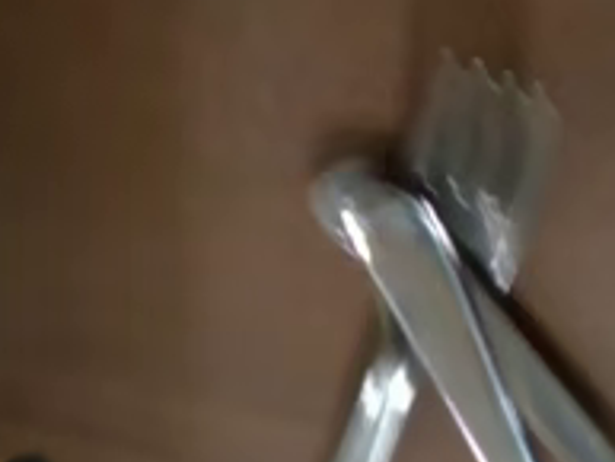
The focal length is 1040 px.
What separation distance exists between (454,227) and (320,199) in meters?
0.029

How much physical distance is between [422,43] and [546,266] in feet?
0.170

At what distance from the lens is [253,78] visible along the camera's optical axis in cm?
21.3

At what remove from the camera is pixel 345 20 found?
0.661ft

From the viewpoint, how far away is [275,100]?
213 mm

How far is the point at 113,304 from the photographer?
24.8 centimetres

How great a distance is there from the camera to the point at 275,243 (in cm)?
22.7

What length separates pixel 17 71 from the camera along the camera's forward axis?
231mm

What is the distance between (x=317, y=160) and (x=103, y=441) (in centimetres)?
9.8

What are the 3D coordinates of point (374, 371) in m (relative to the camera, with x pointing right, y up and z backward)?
(0.015, -0.031, -0.232)

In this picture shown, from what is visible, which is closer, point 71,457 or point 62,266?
point 62,266

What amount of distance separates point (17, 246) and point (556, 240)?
0.126 m

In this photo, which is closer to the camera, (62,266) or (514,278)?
(514,278)

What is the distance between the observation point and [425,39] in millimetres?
198

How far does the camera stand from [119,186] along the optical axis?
0.235 m

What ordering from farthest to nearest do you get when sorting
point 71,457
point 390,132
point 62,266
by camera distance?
point 71,457, point 62,266, point 390,132

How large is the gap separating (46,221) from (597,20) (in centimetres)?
13.3

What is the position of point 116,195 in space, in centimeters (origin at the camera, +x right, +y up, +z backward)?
(-4.2, 0.8, -23.6)

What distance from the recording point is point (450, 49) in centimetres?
19.7

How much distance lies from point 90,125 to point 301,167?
4.9 centimetres

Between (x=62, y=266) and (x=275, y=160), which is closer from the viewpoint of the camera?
(x=275, y=160)

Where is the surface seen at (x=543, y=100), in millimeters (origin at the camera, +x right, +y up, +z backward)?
(45, 25, -195)

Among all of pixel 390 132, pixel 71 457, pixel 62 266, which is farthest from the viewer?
pixel 71 457
